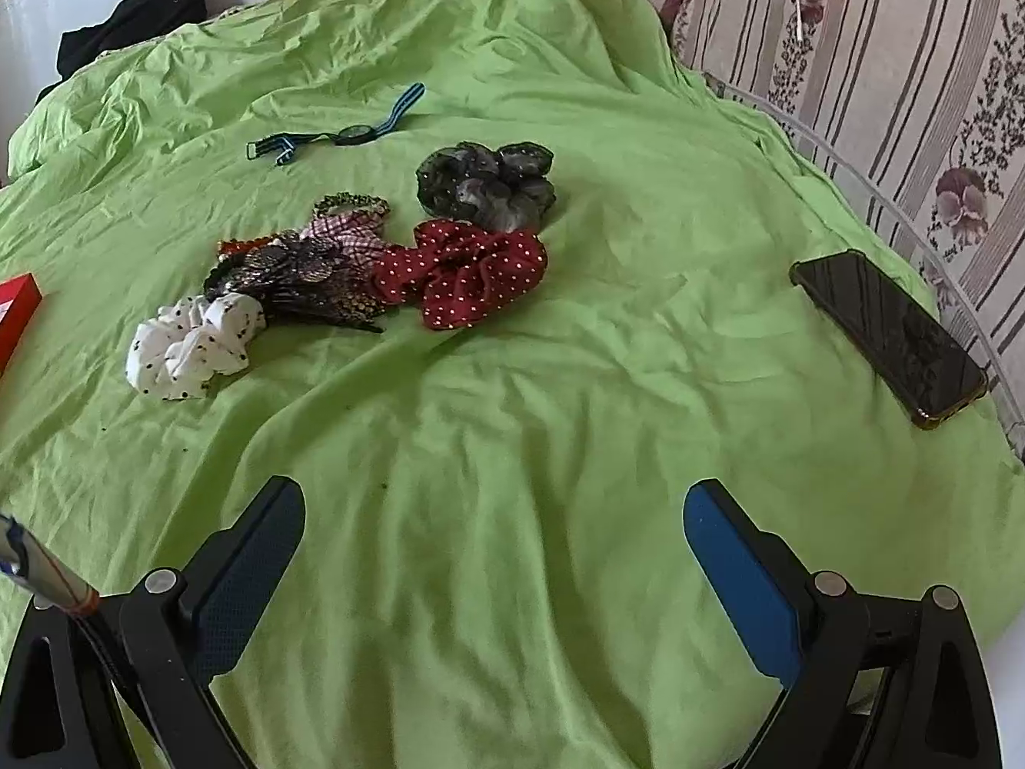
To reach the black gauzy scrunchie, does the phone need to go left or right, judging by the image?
left

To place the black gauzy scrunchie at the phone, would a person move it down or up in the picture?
down

